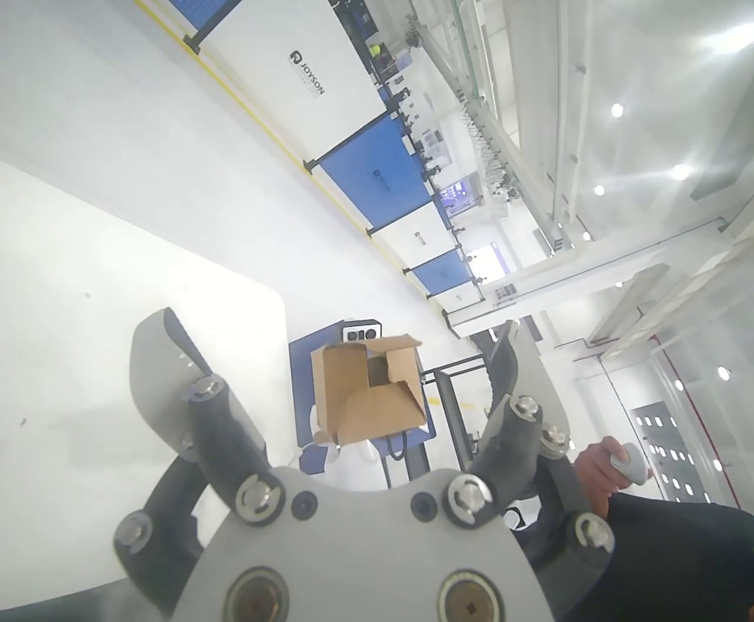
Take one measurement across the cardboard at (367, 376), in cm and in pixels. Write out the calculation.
Real span ≈ 8.0 cm
Edge pixels: (363, 340), (375, 437)
Apparent span = √((375 − 363)² + (437 − 340)²) = 98 px
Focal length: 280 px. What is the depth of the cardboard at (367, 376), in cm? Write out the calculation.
Distance = focal length × real span / apparent span = 280 × 8.0 / 98 = 22.9 cm
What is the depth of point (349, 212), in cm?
407.5
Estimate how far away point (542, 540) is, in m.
0.069
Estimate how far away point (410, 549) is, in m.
0.053
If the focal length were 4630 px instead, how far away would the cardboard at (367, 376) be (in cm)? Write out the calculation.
Distance = focal length × real span / apparent span = 4630 × 8.0 / 98 = 378.0 cm
